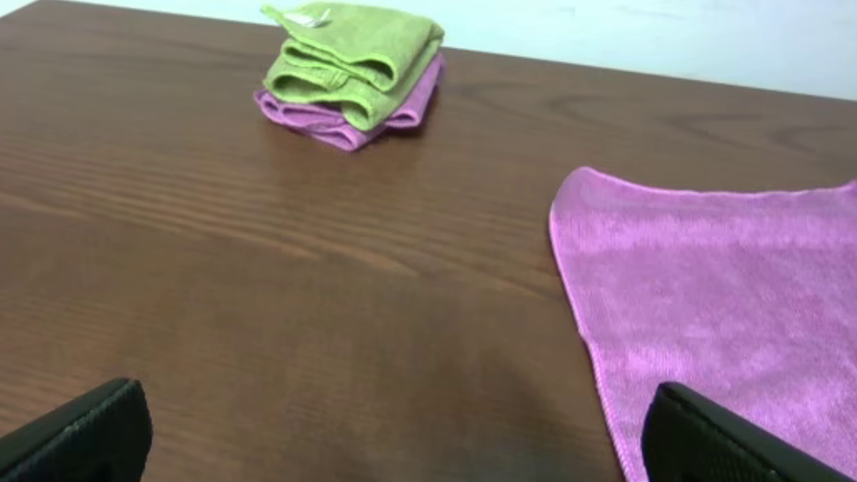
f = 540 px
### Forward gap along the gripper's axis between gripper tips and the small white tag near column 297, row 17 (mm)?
It's 403 millimetres.

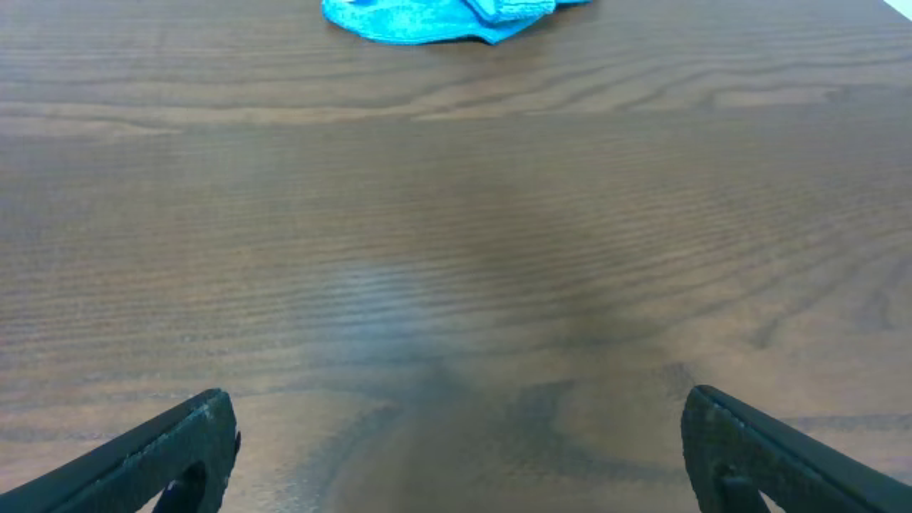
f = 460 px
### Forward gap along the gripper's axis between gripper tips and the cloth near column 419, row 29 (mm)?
It's 307 millimetres.

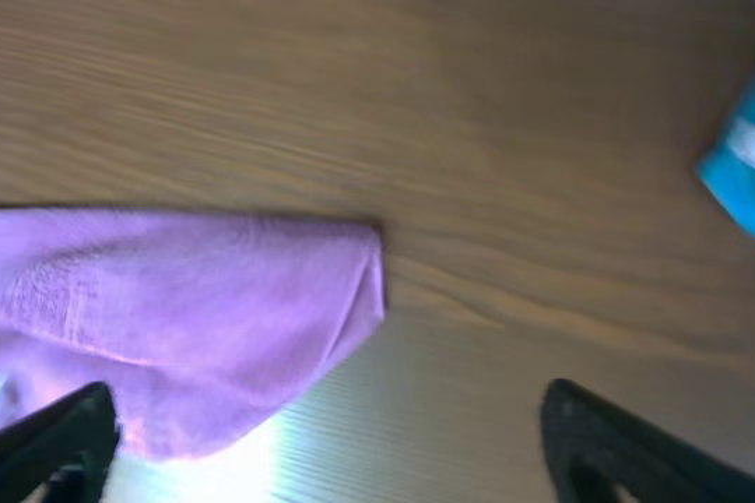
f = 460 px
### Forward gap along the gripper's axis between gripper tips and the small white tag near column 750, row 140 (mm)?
It's 191 millimetres.

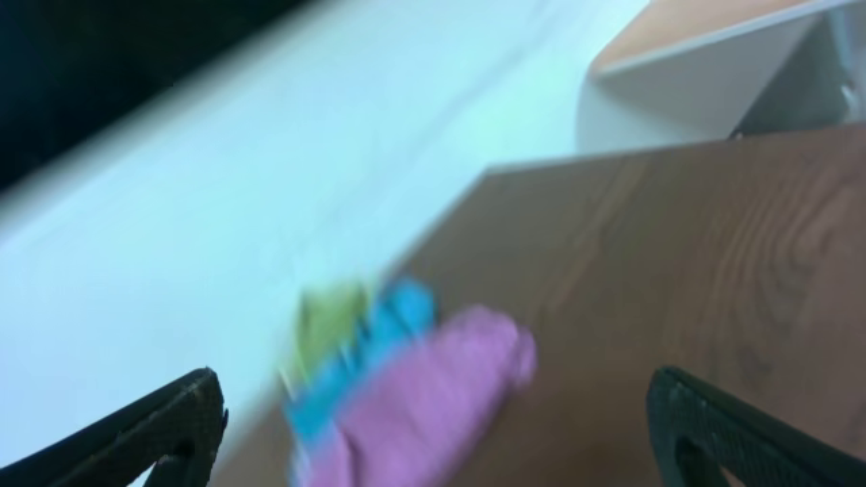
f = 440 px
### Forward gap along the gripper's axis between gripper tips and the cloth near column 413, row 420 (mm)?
It's 206 millimetres.

